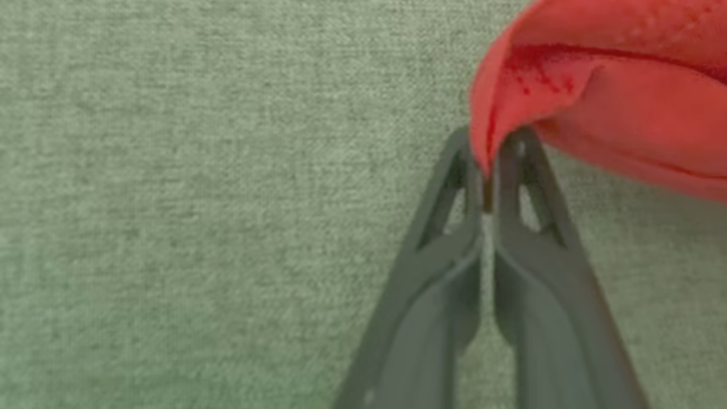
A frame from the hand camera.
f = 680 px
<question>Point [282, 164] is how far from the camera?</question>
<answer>12.5 cm</answer>
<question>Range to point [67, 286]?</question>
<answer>11.8 cm</answer>
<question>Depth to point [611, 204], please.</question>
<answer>12.6 cm</answer>
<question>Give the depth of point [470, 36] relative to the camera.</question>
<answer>13.4 cm</answer>
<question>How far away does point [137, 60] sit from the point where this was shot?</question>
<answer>12.9 cm</answer>
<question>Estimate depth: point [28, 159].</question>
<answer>12.3 cm</answer>
